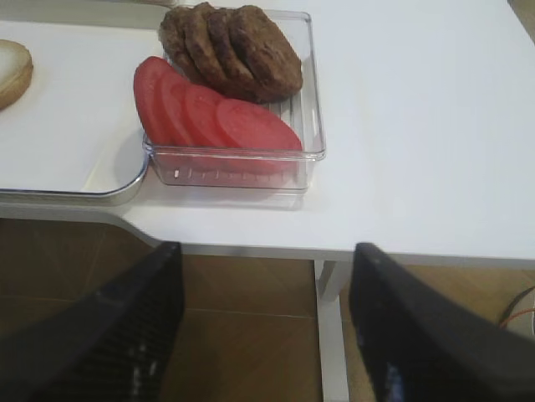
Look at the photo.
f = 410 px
distance, fingertips to the bun @ <15, 58>: 37.4 centimeters
